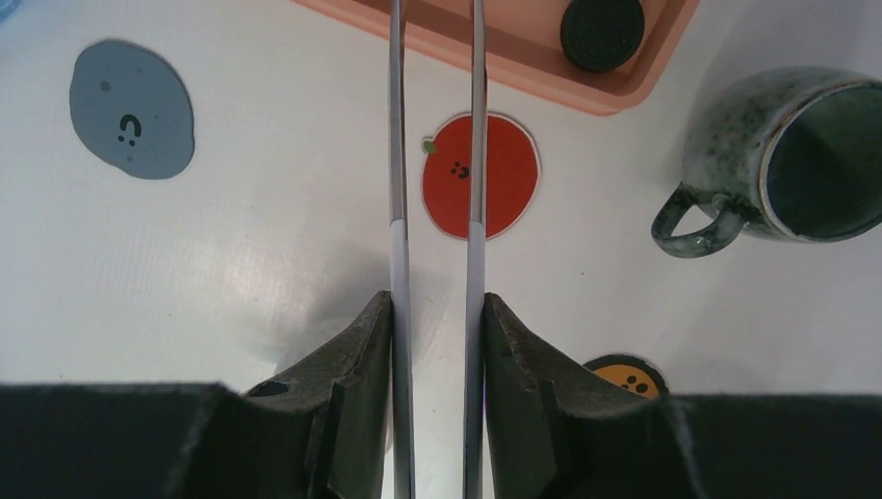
> Trimming a strip off just one side edge, which side, right or left, would you crop to cut out the green mug but keep the dark round pastry?
right
> A curtain drawn sideways across the camera's view hides the dark round pastry sooner than the green mug. Was it drawn from the left or right?
left
